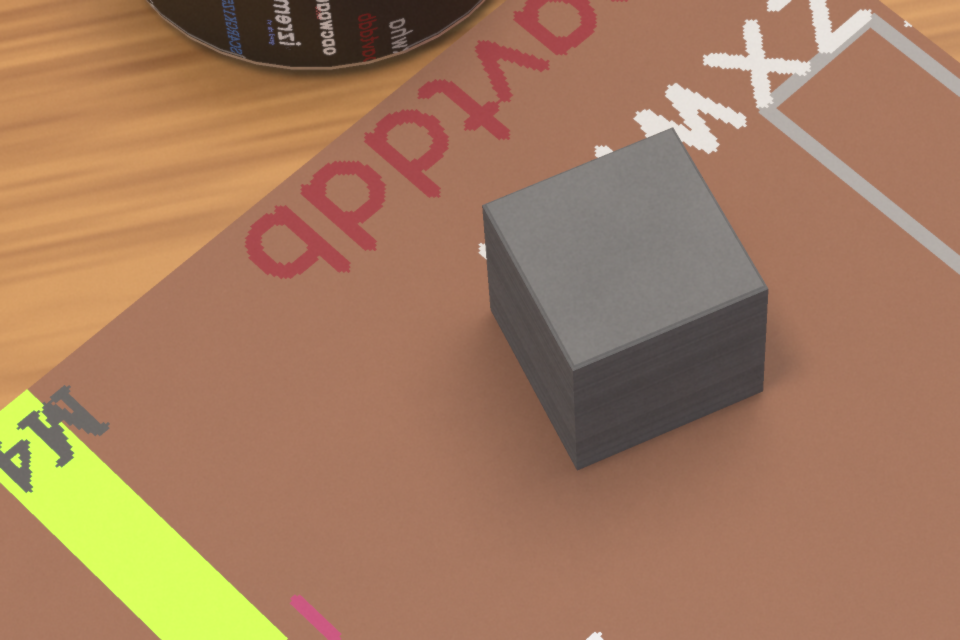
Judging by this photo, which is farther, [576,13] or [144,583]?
[576,13]

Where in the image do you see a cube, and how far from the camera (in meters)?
(626, 297), 0.620 meters

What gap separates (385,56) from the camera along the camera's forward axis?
689 mm

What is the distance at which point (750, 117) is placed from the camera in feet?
2.242

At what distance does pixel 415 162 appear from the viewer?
681 mm

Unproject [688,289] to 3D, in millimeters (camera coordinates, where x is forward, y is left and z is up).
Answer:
(620, -36, 5)

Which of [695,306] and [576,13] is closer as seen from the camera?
[695,306]

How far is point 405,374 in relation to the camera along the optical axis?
2.158 ft

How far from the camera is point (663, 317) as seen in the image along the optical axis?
24.31 inches

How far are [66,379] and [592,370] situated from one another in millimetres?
106

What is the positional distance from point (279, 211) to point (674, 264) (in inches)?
3.59

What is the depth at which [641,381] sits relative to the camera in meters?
0.628

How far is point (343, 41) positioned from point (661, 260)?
0.304 feet

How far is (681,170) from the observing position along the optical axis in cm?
63.3

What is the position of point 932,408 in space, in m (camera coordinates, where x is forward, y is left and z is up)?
(0.649, -0.083, -0.016)

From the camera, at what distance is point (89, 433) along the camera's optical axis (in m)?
0.654

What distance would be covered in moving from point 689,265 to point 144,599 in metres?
0.115
